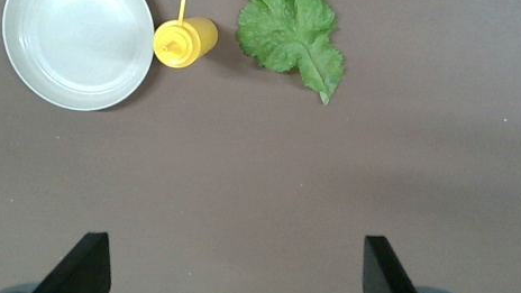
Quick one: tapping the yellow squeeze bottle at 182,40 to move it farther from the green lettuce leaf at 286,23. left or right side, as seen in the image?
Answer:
Right.
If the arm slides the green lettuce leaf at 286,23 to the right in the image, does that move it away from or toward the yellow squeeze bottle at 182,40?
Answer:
Away from.
